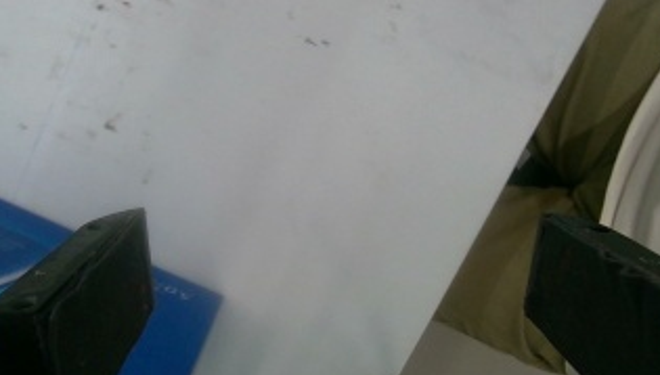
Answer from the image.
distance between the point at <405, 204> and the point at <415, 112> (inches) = 2.5
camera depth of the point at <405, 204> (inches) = 12.5
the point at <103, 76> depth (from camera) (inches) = 11.5
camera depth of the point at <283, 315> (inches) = 12.5
